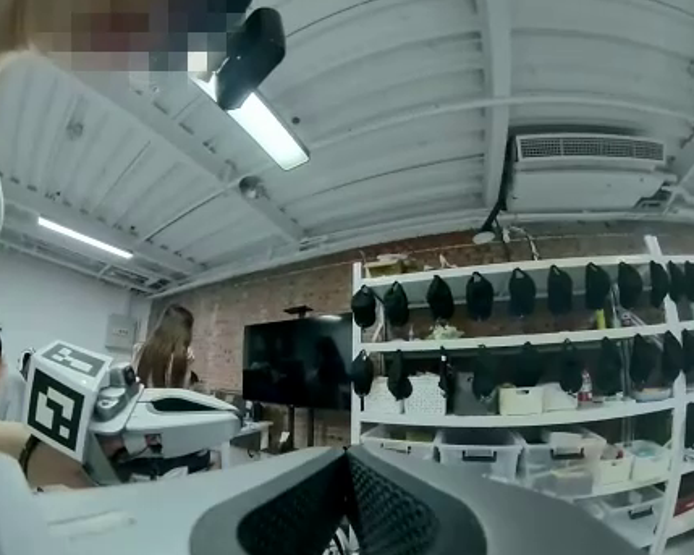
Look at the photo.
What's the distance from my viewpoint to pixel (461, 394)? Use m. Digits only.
1.10
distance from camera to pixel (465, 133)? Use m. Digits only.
1.56
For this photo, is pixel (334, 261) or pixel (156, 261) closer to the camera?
pixel (334, 261)
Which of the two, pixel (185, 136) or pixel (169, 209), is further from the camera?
pixel (169, 209)
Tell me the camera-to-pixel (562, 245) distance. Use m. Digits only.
1.61
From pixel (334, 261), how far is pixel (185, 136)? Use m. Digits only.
1.68
